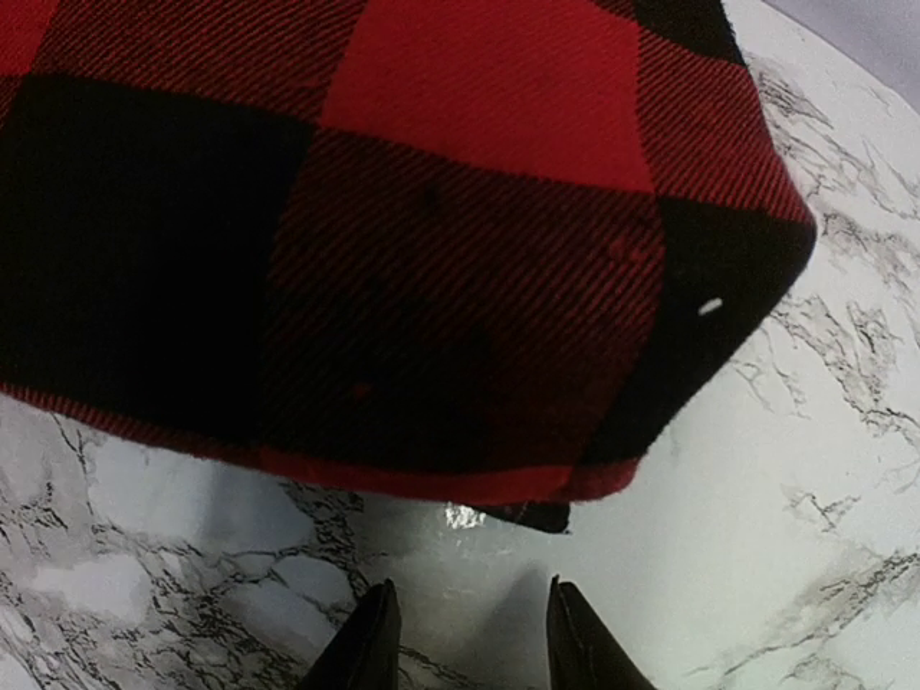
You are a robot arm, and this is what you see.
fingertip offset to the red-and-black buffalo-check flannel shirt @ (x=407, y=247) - left 7 mm, then up 77 mm, then back 17 mm
